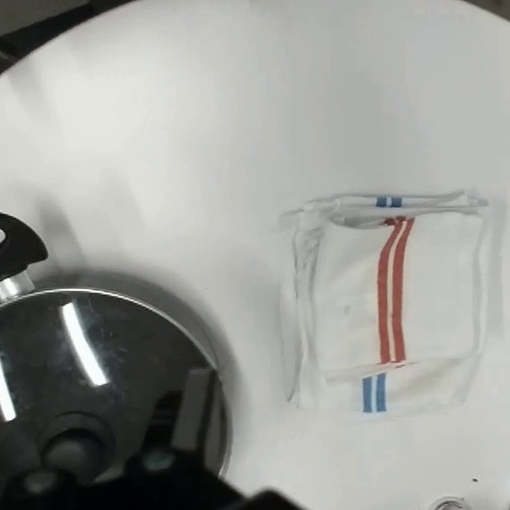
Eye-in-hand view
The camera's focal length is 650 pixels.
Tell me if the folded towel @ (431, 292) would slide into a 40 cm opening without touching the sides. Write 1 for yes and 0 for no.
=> 1
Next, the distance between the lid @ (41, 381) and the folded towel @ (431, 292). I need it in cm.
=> 34.7 cm.
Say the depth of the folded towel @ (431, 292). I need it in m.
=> 0.595 m.
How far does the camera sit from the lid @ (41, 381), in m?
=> 0.523 m.
